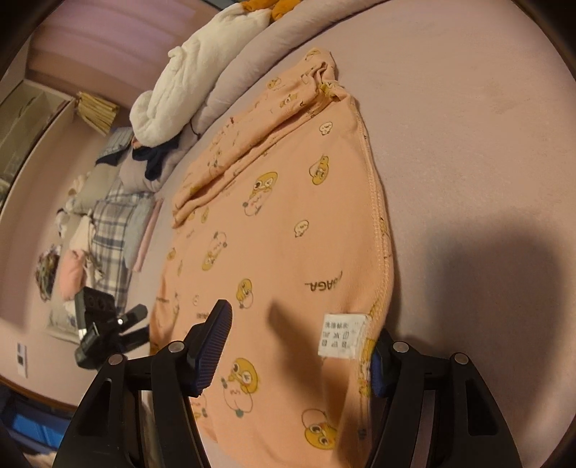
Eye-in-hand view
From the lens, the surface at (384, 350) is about 6.9 cm away.
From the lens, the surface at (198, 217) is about 27.1 cm away.
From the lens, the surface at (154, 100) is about 39.9 cm away.
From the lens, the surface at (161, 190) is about 72.6 cm away.
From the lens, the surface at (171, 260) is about 30.3 cm away.
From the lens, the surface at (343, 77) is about 15.4 cm away.
